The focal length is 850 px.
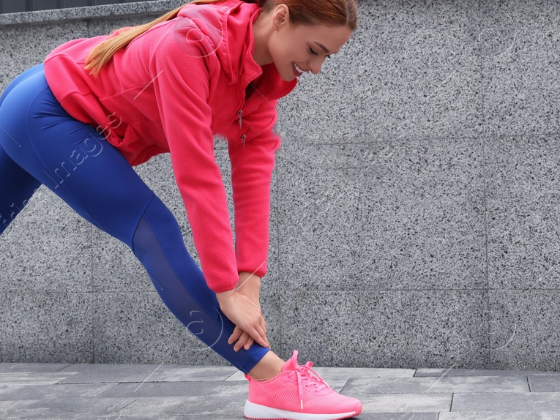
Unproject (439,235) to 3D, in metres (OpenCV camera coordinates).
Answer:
(0.80, 0.13, 4.24)

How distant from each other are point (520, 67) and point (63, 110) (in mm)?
2250

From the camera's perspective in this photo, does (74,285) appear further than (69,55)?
Yes

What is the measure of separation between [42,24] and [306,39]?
2.51 m

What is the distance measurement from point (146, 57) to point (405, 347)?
7.03ft

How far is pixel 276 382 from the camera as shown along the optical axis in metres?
3.09

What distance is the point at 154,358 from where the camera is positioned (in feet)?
15.3

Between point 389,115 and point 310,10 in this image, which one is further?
point 389,115

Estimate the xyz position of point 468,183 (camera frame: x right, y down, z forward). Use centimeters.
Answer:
(94, -13, 419)

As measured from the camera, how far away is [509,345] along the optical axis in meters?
4.15

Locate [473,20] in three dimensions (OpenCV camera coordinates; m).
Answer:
(0.97, -0.95, 4.19)

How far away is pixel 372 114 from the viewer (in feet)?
14.2

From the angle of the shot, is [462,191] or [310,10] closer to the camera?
[310,10]

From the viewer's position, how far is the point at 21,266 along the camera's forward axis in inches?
191

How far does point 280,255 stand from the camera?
4.44 metres

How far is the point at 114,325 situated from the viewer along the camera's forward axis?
470 cm

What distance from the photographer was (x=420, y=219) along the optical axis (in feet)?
14.0

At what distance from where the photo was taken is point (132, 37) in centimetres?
302

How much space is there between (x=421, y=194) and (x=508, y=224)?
17.9 inches

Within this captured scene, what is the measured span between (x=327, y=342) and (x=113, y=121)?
6.06ft

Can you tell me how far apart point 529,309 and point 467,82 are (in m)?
1.17
